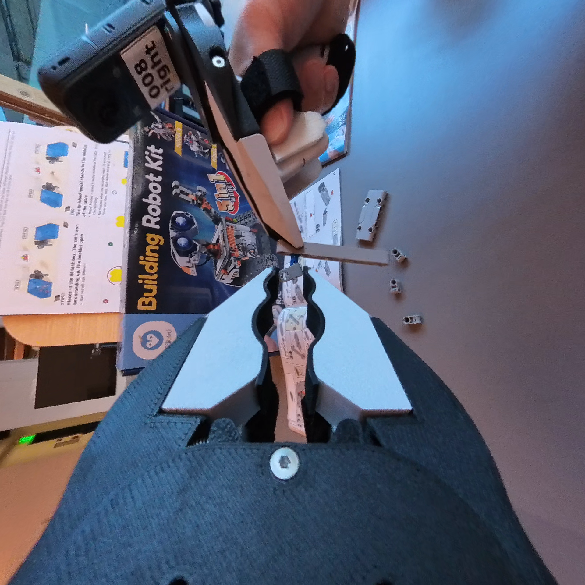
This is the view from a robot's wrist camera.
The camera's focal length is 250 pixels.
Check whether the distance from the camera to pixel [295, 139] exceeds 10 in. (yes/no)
No
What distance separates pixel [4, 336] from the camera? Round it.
307 cm
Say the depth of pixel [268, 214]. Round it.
14 cm
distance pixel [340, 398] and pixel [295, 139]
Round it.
14 cm
